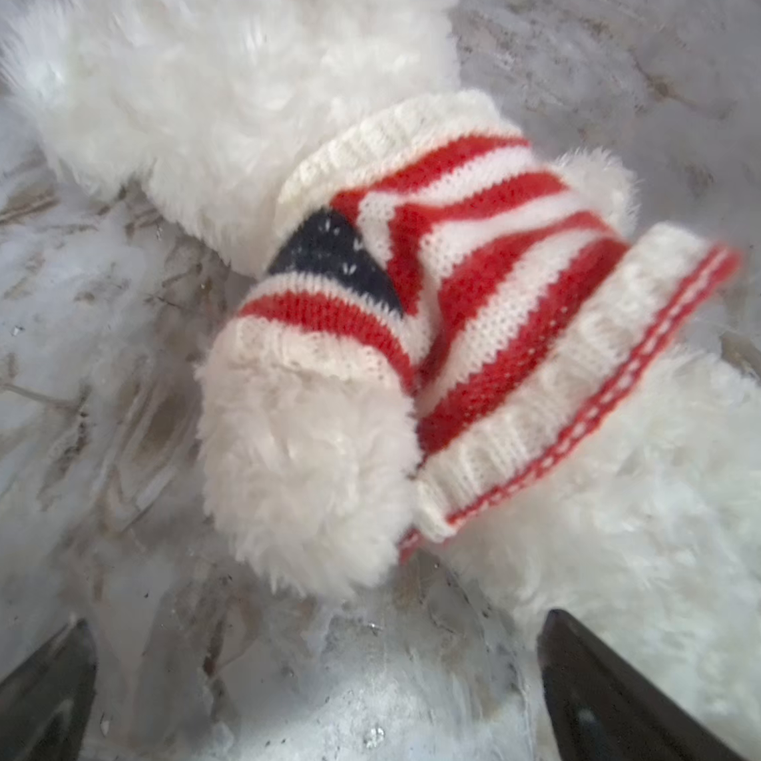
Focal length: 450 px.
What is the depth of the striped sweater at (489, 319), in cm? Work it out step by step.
Physical span ≈ 8.9 cm
Edges: (325, 146), (593, 429)
Span in the image = sqrt((593 - 325)^2 + (429 - 146)^2) = 390 px
Depth = focal length * physical span / span in the image = 450 * 8.9 / 390 = 10.3 cm
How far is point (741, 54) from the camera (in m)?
0.356
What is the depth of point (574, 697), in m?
0.081
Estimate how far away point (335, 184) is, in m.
0.114
